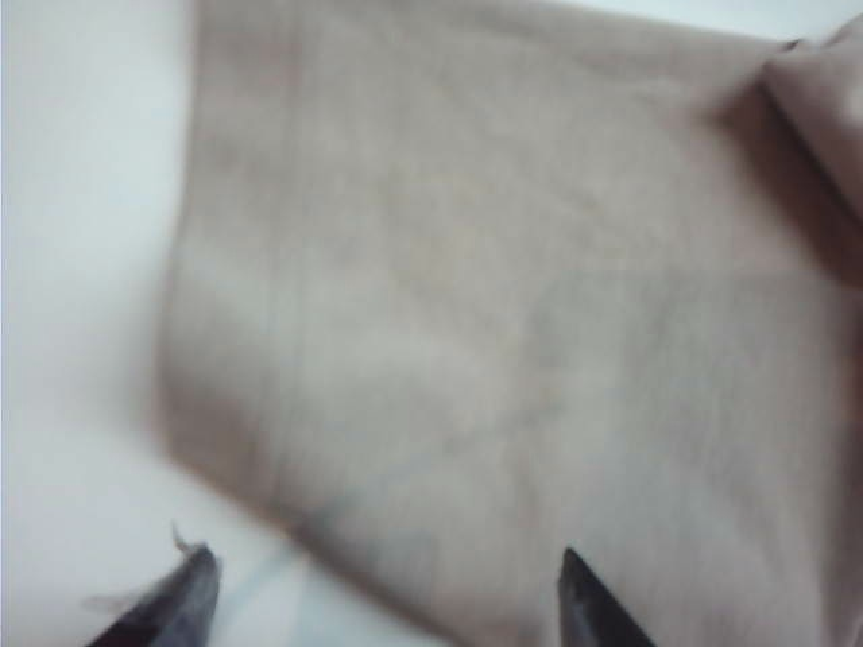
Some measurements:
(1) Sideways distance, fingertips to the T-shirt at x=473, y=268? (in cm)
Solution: Estimate: 1.6 cm right.
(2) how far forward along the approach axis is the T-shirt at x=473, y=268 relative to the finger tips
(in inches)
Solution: Around 3.2 in to go.
